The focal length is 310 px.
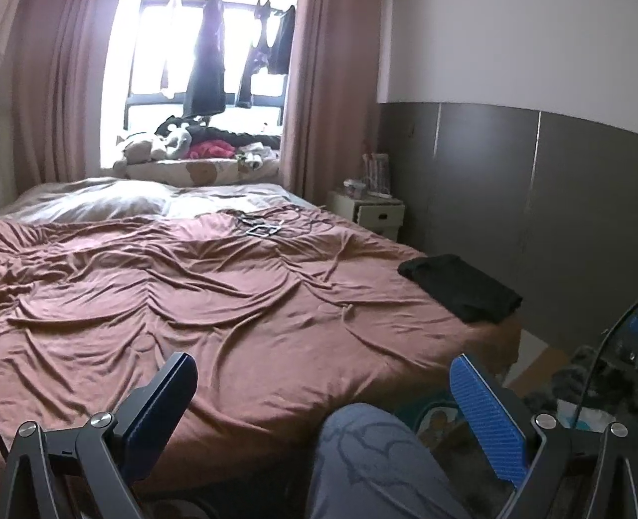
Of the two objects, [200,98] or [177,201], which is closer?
[177,201]

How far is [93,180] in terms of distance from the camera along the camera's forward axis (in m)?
1.223

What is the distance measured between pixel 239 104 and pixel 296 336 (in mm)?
2100

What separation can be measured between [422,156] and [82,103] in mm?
2104

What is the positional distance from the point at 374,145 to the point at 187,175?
53.05 inches

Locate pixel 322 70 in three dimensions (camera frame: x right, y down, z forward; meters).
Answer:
(0.020, -1.216, 1.694)

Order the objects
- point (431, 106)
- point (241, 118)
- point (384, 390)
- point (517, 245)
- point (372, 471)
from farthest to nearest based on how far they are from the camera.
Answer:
point (241, 118) > point (431, 106) > point (517, 245) > point (384, 390) > point (372, 471)

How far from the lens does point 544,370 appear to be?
33.89 inches

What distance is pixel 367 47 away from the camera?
1813mm

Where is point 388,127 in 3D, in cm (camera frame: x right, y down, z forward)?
(50.3, -96.8, 204.6)

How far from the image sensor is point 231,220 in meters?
1.080

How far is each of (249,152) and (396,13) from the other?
5.333ft

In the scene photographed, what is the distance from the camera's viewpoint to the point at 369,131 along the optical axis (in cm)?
210.6

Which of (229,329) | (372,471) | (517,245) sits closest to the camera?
(372,471)

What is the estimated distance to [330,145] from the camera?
6.343 feet

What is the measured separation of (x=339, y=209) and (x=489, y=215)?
94.0cm

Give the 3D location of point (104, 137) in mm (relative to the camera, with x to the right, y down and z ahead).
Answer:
(-1290, -735, 1397)

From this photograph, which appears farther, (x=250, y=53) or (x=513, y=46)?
(x=250, y=53)

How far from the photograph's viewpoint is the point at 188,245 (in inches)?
32.28

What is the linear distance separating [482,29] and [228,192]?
71.43 inches

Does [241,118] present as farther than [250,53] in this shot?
Yes

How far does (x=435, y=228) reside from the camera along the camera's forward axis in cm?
180.2

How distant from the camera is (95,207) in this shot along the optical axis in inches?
38.33
